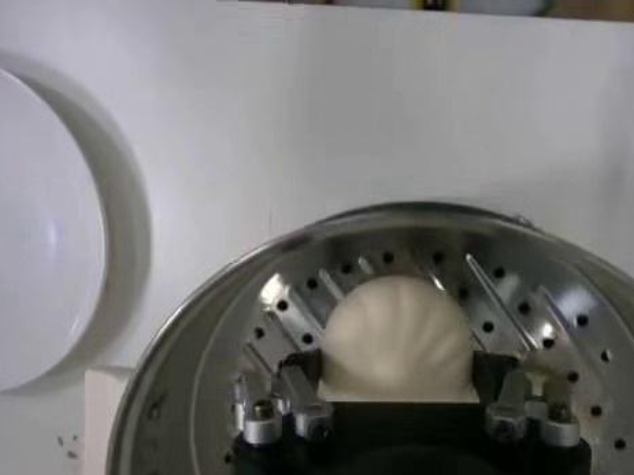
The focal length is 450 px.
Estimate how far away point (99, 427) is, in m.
0.229
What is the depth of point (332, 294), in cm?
26.5
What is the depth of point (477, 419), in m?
0.155
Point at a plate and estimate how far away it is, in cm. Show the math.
Pixel: (18, 222)
Endpoints: (19, 81), (19, 385)
Apparent size = 385 - 81 = 304 px
Real size ≈ 28.6 cm
Distance from the camera = focal length · real size / apparent size = 450 · 28.6 / 304 = 42.3 cm
